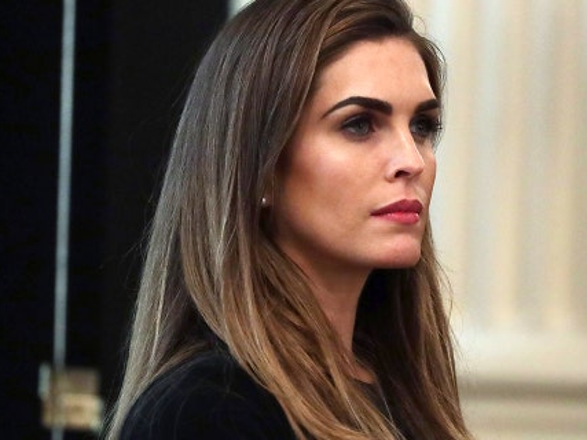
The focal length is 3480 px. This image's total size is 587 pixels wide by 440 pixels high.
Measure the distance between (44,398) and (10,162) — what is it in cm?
53

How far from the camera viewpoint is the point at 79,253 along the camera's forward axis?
7616 millimetres

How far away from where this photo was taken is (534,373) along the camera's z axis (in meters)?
7.52

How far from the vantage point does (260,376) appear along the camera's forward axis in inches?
165

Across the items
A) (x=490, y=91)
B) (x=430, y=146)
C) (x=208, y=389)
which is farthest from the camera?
(x=490, y=91)

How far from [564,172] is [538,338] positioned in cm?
37

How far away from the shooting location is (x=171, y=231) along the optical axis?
4634 millimetres

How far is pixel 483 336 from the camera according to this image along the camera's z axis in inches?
299

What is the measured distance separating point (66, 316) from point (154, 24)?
2.20ft

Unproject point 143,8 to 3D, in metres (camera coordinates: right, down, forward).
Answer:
(-0.33, -0.46, 7.64)

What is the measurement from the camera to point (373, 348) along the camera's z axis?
5.08 metres

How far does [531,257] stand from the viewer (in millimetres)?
7630

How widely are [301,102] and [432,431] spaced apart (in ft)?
2.13

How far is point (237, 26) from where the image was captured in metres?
4.66

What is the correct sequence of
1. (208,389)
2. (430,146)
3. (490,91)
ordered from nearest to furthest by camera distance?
(208,389) < (430,146) < (490,91)

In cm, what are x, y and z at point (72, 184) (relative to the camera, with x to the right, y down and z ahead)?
(-48, -8, 763)

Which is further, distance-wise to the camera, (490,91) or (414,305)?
(490,91)

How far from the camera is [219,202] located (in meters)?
4.48

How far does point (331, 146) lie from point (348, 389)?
319mm

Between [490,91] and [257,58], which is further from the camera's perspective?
[490,91]

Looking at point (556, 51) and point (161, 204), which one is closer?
point (161, 204)

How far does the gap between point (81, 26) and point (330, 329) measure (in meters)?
3.14

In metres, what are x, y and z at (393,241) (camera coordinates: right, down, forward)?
(0.13, 0.03, 4.53)
